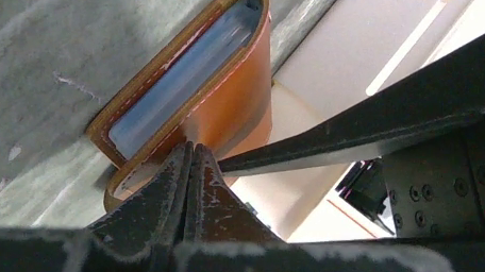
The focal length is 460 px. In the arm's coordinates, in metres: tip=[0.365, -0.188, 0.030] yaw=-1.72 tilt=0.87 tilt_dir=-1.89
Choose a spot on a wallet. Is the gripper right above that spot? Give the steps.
Wallet: at (193, 99)
Where the gripper would land: (143, 113)
Offset right in the picture: about 0.008 m
Offset up in the picture: about 0.017 m
Picture right, in the arm's axes = (cos(yaw), sin(yaw)) = (cos(-1.72), sin(-1.72)) = (-0.149, -0.989)
Picture up, in the arm's axes = (-sin(yaw), cos(yaw)) = (0.989, -0.149)
Move = offset right * picture right + offset up * picture up = 0.008 * (-0.149, -0.989) + 0.017 * (0.989, -0.149) = (0.016, -0.010) m
Goal = tip + move = (0.365, -0.188) + (0.016, -0.010) = (0.381, -0.198) m
Distance to move = sqrt(0.016^2 + (-0.010)^2) = 0.019 m
Lined up (within 0.02 m)? 0.019 < 0.02, so yes
